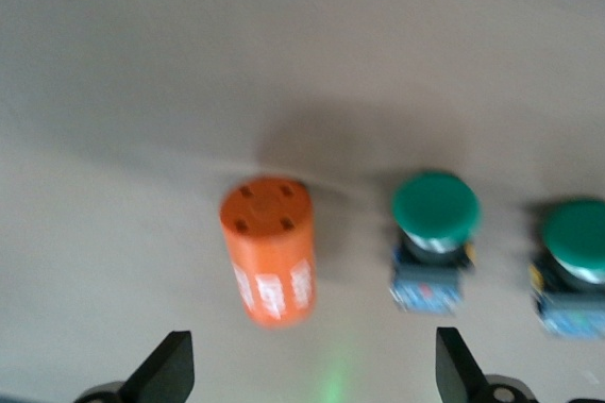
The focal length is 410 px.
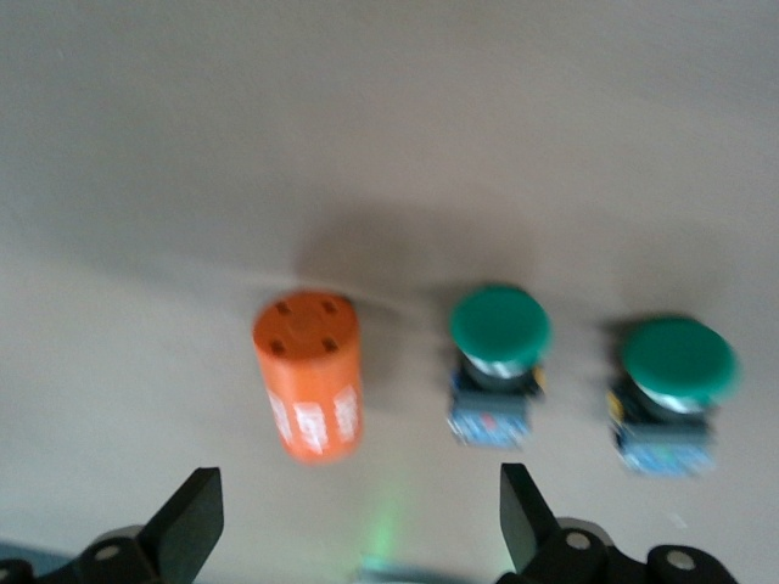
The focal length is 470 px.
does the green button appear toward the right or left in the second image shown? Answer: Right.
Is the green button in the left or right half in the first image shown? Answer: Right.
